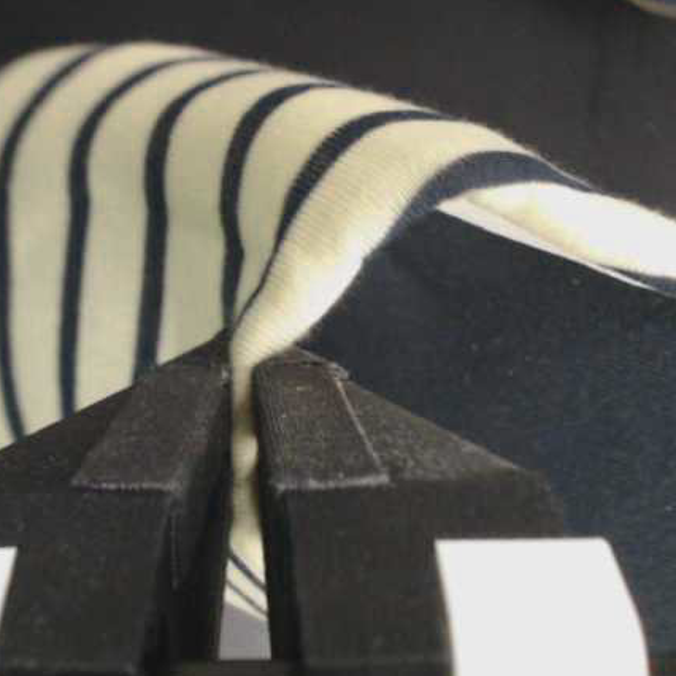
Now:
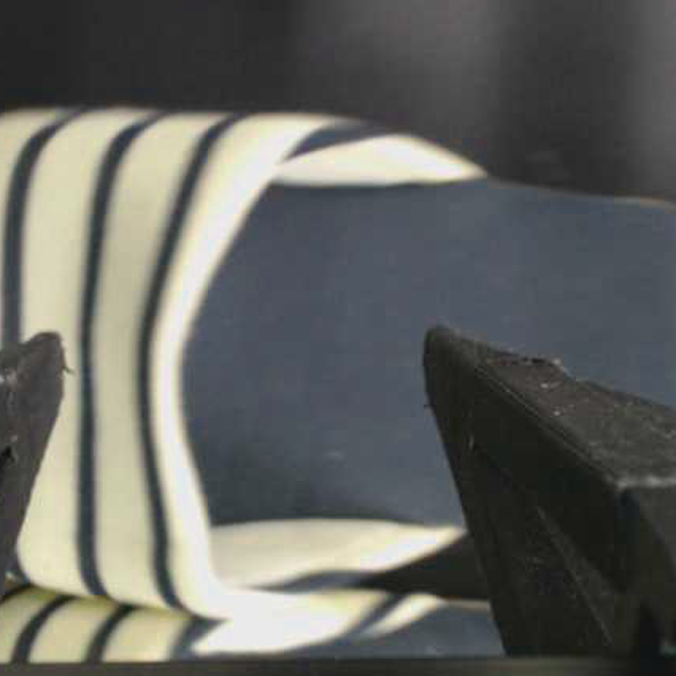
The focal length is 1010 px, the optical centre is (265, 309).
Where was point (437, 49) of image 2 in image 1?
out of view
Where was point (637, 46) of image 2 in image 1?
out of view
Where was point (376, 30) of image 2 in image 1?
out of view
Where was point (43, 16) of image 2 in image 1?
out of view
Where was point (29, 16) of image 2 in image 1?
out of view
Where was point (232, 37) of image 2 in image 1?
out of view
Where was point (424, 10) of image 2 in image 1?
out of view
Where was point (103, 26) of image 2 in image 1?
out of view
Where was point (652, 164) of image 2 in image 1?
out of view
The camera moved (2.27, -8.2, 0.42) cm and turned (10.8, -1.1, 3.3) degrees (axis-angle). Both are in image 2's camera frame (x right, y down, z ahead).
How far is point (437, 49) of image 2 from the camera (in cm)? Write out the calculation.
In image 1: out of view, so can't triangulate
Depth by eye ≈ 23.3 cm
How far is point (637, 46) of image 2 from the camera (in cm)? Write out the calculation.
In image 1: out of view, so can't triangulate
Depth by eye ≈ 23.4 cm
